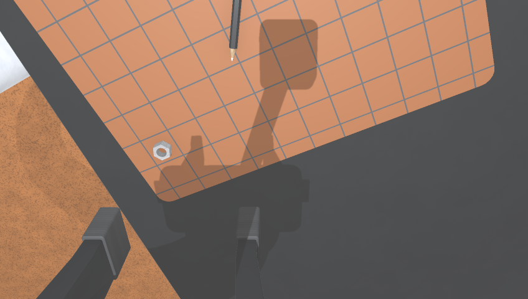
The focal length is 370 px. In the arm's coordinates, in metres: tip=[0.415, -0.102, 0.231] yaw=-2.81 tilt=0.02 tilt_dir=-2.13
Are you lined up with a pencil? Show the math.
Pencil: at (235, 27)
Going straight down, the gripper lands at: (229, 60)
Error right in the image ≈ 0.009 m
Error up in the image ≈ 0.037 m
Image right, in the arm's axes = (cos(yaw), sin(yaw)) = (cos(-2.81), sin(-2.81)) = (-0.946, -0.326)
Image up, in the arm's axes = (-sin(yaw), cos(yaw)) = (0.326, -0.946)
Move = error right × image right + error up × image up = 0.009 × (-0.946, -0.326) + 0.037 × (0.326, -0.946) = (0.004, -0.038) m
Target = tip + move = (0.415, -0.102) + (0.004, -0.038) = (0.419, -0.140) m
Distance to move = √(0.004² + (-0.038)²) = 0.038 m
Lined up (within 0.02 m)? 0.038 ≥ 0.02, so no
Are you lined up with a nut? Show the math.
Nut: at (160, 154)
Going straight down, the gripper lands at: (229, 60)
Error right in the image ≈ -0.092 m
Error up in the image ≈ -0.112 m
Image right, in the arm's axes = (cos(yaw), sin(yaw)) = (cos(-2.81), sin(-2.81)) = (-0.946, -0.326)
Image up, in the arm's axes = (-sin(yaw), cos(yaw)) = (0.326, -0.946)
Move = error right × image right + error up × image up = -0.092 × (-0.946, -0.326) + (-0.112) × (0.326, -0.946) = (0.051, 0.136) m
Target = tip + move = (0.415, -0.102) + (0.051, 0.136) = (0.466, 0.034) m
Distance to move = √(0.051² + 0.136²) = 0.145 m
Lined up (within 0.02 m)? 0.145 ≥ 0.02, so no
